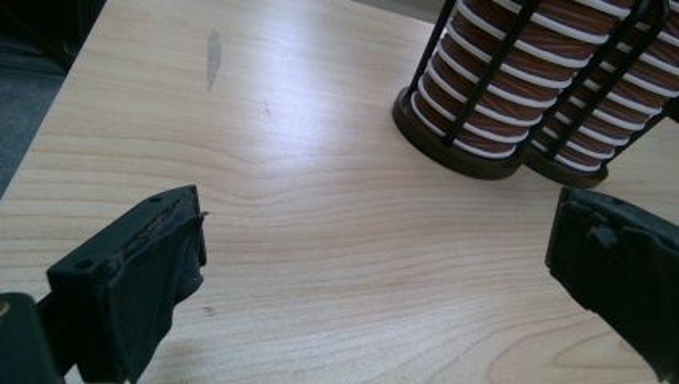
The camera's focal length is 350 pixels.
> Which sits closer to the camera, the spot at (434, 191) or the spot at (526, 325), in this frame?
spot at (526, 325)
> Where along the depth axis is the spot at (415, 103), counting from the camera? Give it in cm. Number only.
25.3
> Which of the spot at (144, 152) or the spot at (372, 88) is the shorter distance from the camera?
spot at (144, 152)
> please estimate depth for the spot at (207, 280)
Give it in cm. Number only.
12.8
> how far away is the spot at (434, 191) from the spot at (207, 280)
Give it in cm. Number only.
14.3
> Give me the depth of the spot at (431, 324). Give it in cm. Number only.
14.4
